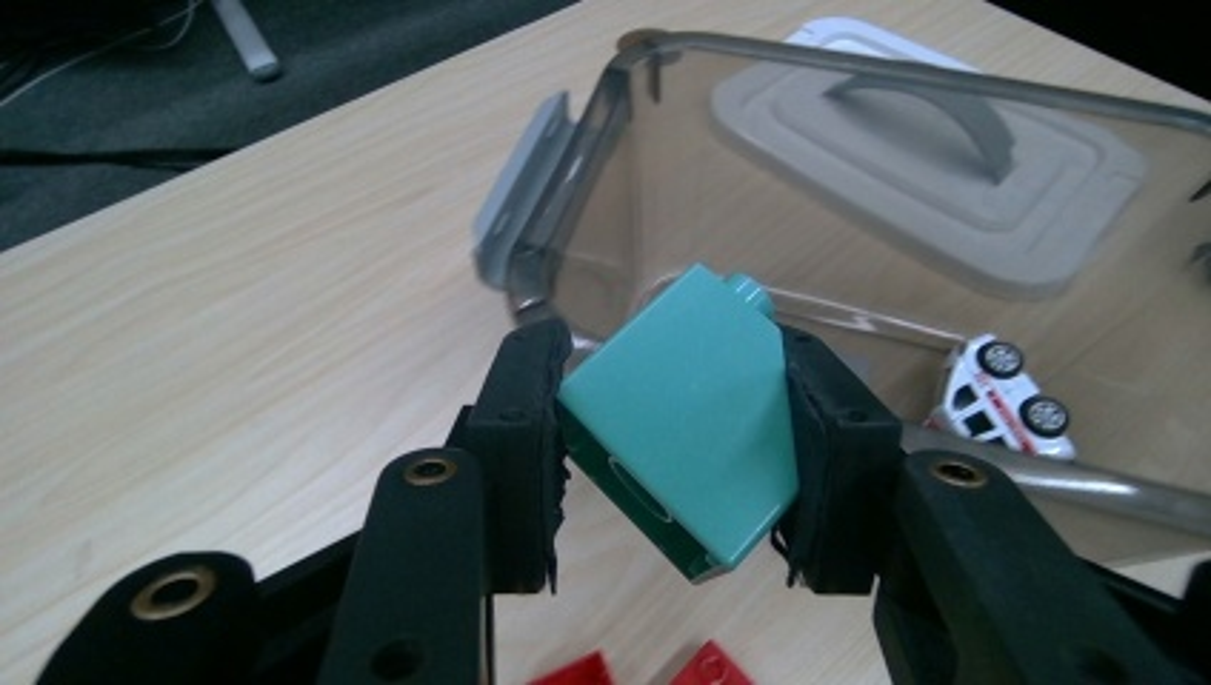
Does the teal block at (684, 415) sit sideways between the white toy car and the image's right edge?
no
If the white toy car were pushed a little toward the left edge of the frame, would it get farther from the centre?
no
